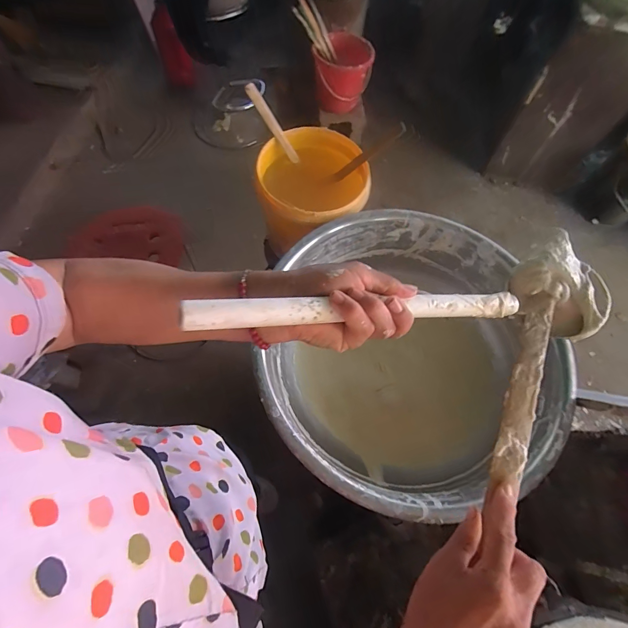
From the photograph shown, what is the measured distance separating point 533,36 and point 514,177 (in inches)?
27.22

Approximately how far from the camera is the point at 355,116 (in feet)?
5.500

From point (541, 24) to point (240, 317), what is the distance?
87.55 inches

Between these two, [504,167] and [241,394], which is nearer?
[241,394]

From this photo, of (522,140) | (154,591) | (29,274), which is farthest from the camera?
(522,140)

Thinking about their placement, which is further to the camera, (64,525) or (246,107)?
(246,107)

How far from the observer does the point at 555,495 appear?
0.779 m

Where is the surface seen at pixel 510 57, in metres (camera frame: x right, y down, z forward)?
(1.006, -1.317, 1.782)

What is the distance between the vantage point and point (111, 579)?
0.189 metres

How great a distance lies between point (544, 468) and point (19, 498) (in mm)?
660

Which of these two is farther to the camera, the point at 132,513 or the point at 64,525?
the point at 132,513

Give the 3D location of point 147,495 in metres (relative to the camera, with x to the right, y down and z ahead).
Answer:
(-0.112, 0.122, 0.234)

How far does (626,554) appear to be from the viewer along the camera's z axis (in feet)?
1.811

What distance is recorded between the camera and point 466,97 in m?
1.946

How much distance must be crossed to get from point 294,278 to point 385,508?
0.422 meters

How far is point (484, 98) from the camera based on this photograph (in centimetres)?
194.2

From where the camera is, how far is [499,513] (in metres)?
0.284

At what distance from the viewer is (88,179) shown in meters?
1.729

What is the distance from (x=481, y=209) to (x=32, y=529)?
78.81 inches

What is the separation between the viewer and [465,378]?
78.5cm

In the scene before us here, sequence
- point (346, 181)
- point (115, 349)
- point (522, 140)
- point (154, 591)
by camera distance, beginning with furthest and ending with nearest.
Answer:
point (522, 140) > point (115, 349) > point (346, 181) > point (154, 591)

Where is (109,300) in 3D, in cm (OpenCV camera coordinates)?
(-16.2, -1.1, 27.7)

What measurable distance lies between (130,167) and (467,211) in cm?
167.0
